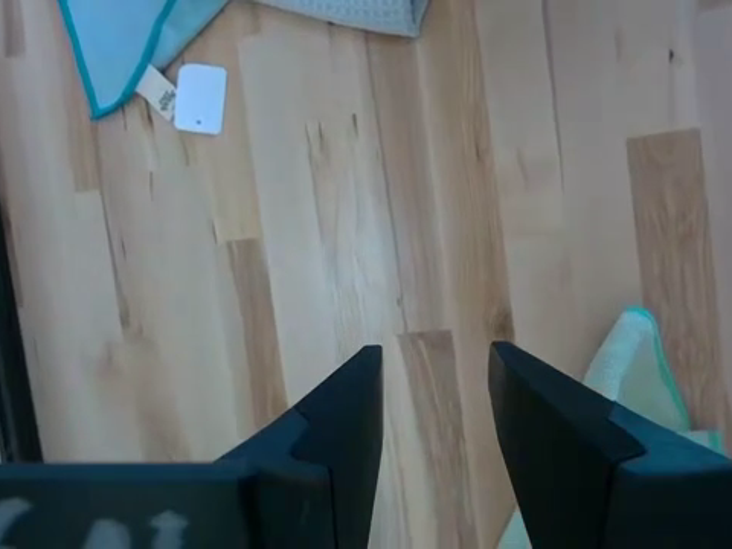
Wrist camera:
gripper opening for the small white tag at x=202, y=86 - 3.7 cm
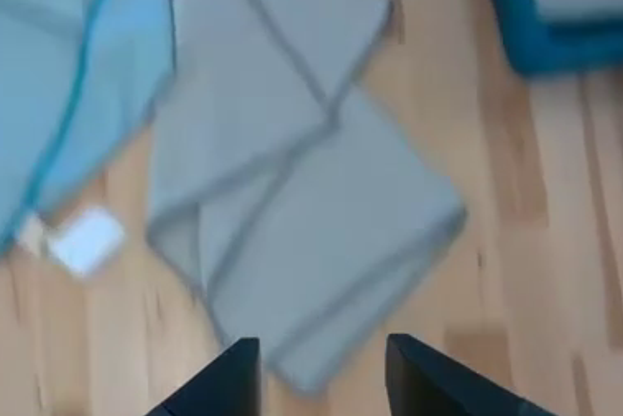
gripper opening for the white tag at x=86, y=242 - 5.3 cm
